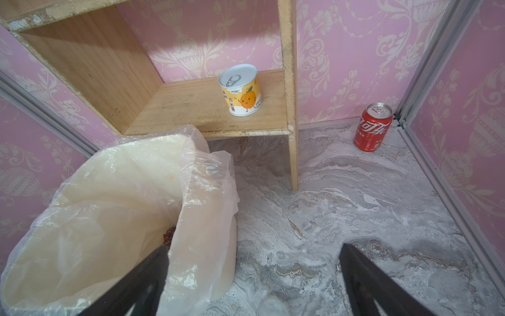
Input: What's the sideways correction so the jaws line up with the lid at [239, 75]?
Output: Left 28 mm
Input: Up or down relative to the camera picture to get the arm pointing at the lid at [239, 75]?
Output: Up
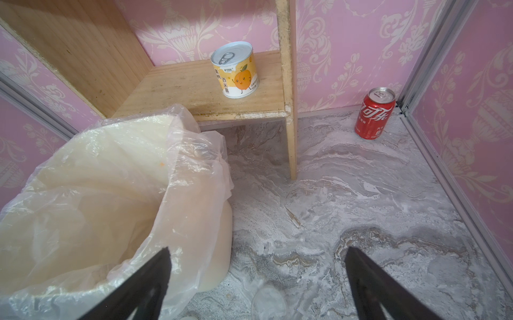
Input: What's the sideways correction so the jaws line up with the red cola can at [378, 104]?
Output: Right 270 mm
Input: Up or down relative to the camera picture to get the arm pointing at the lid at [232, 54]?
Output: Up
